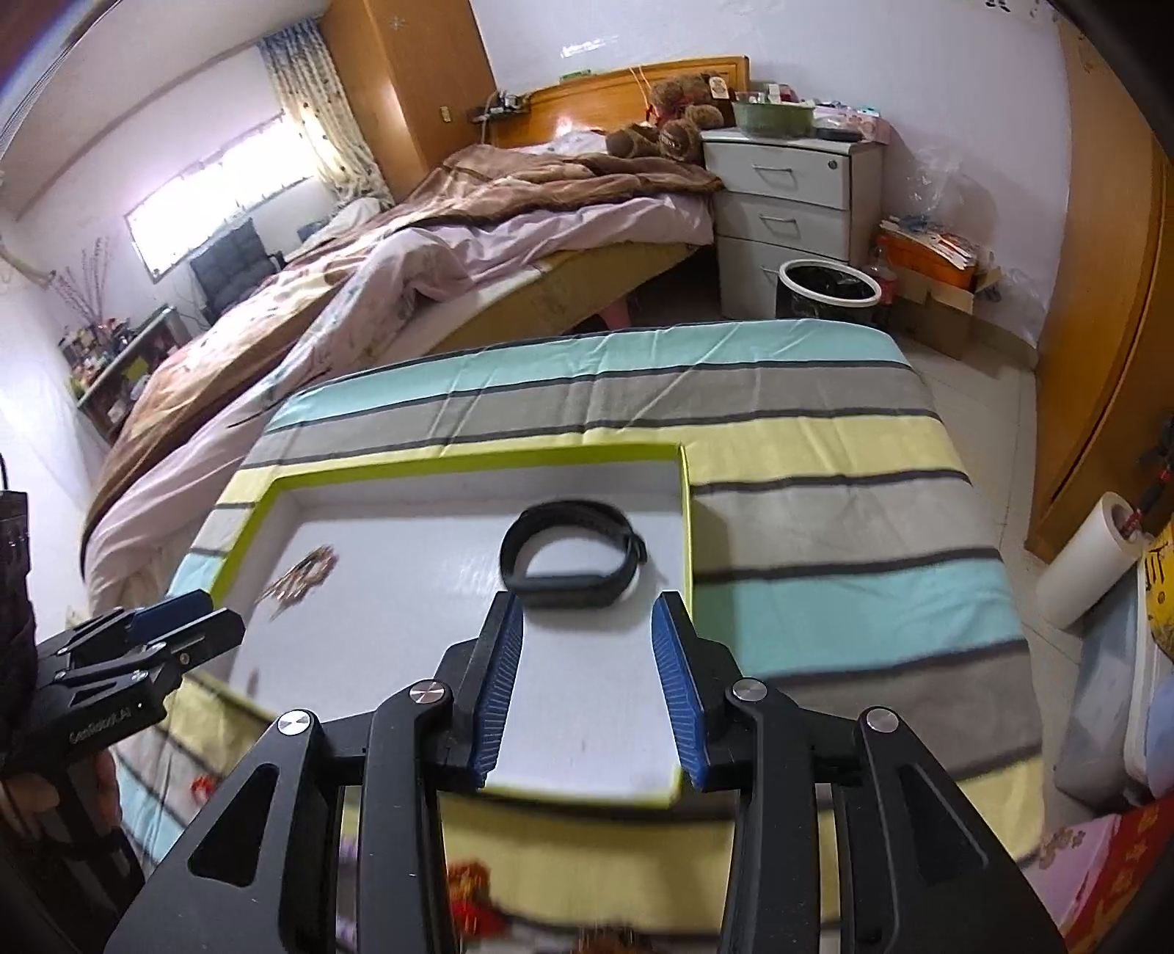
1. Would you mind estimating how wide the black wristband is (millimeters)?
68 mm
